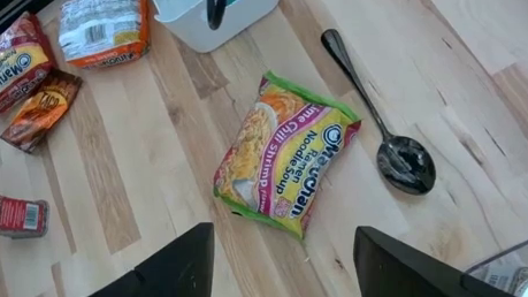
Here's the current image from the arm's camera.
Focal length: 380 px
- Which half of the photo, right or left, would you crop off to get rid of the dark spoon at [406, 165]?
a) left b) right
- b) right
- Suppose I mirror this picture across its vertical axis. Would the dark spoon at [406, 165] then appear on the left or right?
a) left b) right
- a) left
